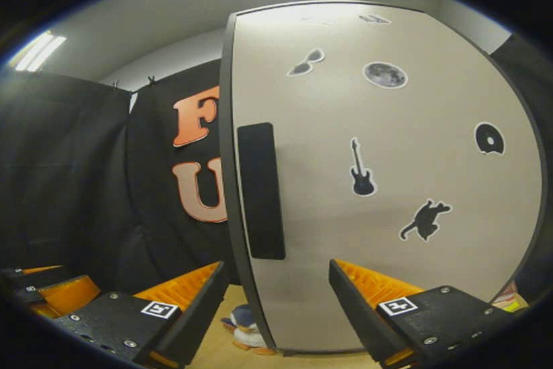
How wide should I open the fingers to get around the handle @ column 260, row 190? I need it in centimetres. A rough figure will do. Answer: About 3 centimetres.
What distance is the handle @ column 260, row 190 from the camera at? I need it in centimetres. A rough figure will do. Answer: About 18 centimetres.
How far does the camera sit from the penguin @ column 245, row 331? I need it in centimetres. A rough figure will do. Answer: About 37 centimetres.
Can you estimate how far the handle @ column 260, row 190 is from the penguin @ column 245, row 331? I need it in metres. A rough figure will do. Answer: About 0.42 metres.
